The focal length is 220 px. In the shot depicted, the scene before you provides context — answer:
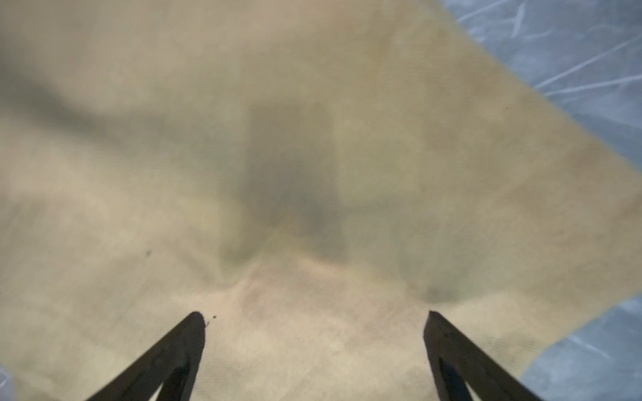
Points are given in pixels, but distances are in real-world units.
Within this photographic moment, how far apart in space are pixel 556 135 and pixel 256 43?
0.140m

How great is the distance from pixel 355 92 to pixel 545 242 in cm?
11.8

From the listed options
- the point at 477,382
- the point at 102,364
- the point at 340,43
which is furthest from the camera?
the point at 102,364

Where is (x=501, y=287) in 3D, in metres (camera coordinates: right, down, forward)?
(0.100, 0.045, 0.120)

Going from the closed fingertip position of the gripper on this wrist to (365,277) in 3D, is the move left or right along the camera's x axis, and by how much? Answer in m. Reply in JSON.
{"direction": "right", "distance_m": 0.027}

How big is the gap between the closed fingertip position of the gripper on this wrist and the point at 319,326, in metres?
0.042

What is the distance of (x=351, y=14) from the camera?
0.311 feet

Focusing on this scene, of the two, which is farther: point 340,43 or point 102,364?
point 102,364

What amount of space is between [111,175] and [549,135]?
211mm

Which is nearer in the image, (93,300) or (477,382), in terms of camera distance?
(477,382)

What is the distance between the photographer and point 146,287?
131 millimetres

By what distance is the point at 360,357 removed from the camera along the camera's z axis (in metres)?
0.135

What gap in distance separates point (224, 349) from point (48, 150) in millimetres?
138

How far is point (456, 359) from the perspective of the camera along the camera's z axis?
7.5 cm

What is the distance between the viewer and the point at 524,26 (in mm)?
93

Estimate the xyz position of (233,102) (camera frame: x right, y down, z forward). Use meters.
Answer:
(-0.038, -0.041, 0.105)

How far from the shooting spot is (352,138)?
0.349 feet

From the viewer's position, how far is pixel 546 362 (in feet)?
0.424

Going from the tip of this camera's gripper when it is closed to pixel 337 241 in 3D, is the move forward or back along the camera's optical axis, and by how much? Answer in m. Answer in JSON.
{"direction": "forward", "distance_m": 0.024}

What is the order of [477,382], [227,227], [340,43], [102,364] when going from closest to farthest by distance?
1. [477,382]
2. [340,43]
3. [227,227]
4. [102,364]

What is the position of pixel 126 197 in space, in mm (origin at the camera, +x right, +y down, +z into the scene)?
(-98, 1, 117)

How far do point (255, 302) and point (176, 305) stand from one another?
0.159 feet

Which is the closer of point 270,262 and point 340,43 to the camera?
point 340,43

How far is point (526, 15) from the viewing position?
9.2 cm

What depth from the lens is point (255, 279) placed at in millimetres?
128

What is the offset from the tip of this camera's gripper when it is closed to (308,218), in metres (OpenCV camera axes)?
(-0.004, -0.040, 0.022)

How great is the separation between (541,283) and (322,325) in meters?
0.119
